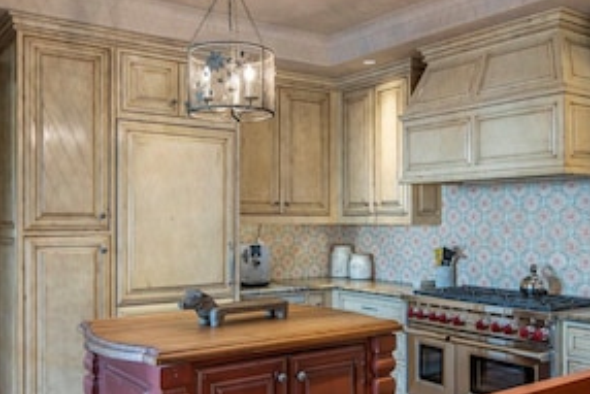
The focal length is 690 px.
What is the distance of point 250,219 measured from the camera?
502cm

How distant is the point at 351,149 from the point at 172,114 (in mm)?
1518

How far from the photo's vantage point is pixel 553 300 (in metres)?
3.92

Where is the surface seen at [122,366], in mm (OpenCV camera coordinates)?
(-669, 660, 2658)

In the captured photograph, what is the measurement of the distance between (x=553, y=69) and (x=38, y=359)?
327cm

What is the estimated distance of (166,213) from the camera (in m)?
4.38

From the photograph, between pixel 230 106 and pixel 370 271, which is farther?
pixel 370 271

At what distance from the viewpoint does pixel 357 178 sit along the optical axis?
207 inches

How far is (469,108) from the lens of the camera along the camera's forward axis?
13.6 ft

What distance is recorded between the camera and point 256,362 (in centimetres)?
258

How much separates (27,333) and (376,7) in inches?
111

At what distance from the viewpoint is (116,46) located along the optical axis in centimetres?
425

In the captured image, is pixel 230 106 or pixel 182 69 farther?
pixel 182 69

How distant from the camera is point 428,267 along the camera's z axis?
5094 millimetres

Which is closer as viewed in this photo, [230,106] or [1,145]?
[230,106]

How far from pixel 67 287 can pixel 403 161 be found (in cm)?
229

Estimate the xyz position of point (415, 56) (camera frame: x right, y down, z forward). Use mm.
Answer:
(826, -944, 4832)

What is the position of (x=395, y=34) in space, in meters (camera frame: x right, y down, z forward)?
(0.64, -1.03, 4.55)

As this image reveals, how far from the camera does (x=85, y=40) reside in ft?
13.6

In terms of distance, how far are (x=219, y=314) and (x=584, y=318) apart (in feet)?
6.12

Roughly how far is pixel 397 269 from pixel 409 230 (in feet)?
1.09

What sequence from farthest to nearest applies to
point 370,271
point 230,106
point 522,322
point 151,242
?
point 370,271
point 151,242
point 522,322
point 230,106

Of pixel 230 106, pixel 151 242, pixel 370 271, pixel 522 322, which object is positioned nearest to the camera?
pixel 230 106
